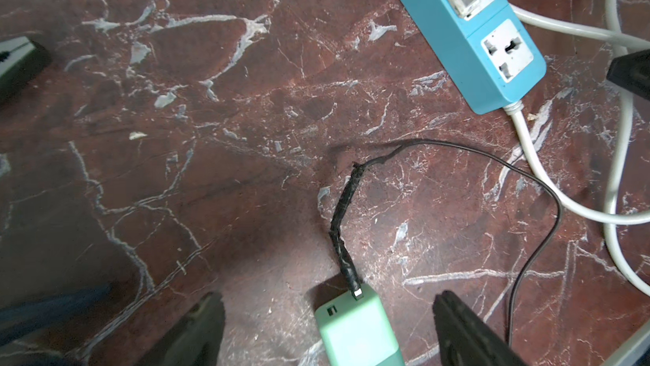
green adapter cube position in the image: (x=355, y=339)
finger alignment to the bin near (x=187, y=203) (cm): Not found.
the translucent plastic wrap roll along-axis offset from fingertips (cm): Not visible.
